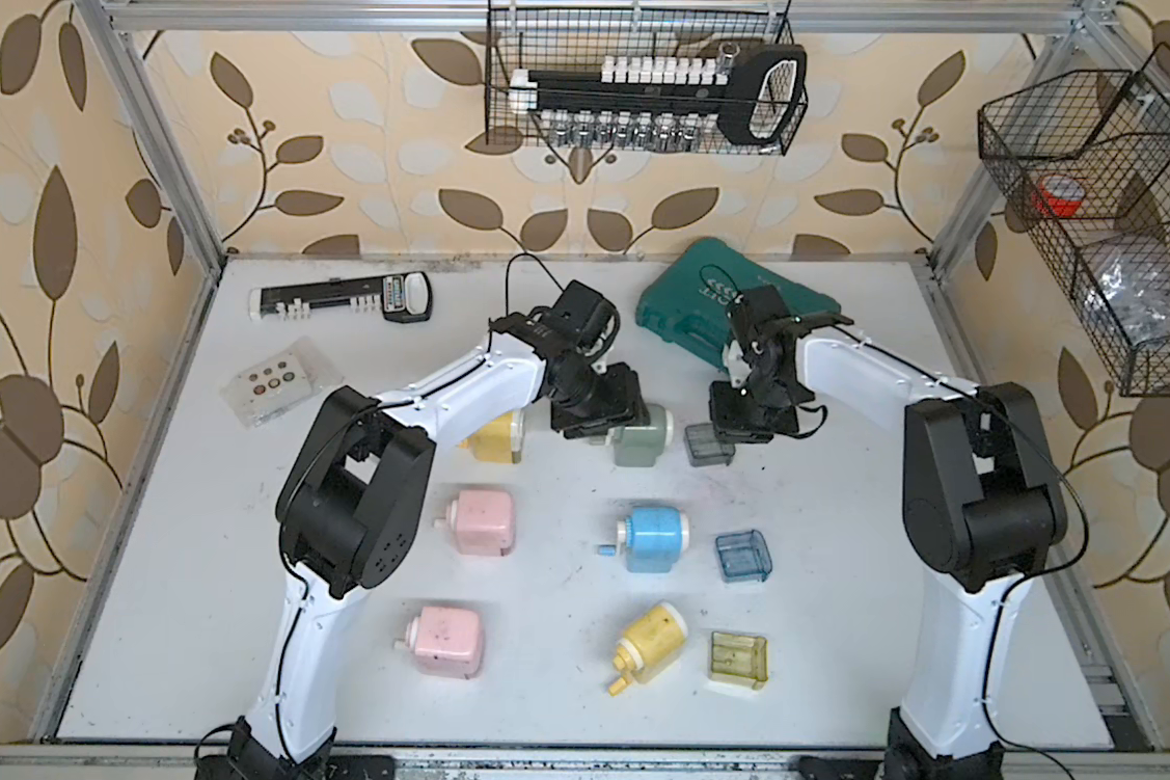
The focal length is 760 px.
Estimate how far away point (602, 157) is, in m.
1.11
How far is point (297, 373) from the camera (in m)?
1.05
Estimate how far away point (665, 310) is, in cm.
110.6
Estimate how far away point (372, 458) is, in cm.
59.9
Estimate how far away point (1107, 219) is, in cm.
84.6
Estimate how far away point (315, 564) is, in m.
0.59
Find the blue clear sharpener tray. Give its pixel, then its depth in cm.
(744, 557), 92.0 cm
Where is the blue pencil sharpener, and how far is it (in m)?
(649, 538), 0.850 m
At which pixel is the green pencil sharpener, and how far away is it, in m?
(636, 447), 0.956 m
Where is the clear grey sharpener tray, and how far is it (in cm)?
(705, 452), 100.0 cm
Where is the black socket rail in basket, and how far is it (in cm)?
(754, 93), 84.7 cm
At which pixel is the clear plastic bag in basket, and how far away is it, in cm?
(1136, 291), 71.2 cm
